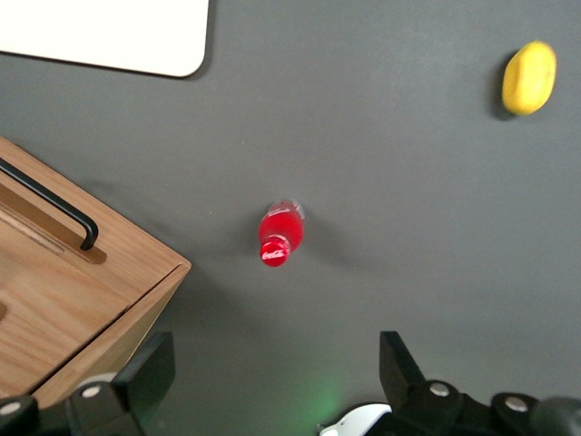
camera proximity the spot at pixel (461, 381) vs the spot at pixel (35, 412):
the spot at pixel (35, 412)
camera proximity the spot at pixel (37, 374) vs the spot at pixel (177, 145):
the spot at pixel (37, 374)
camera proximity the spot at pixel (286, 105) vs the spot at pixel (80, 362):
the spot at pixel (80, 362)
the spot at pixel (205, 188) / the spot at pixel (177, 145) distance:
7.1 centimetres
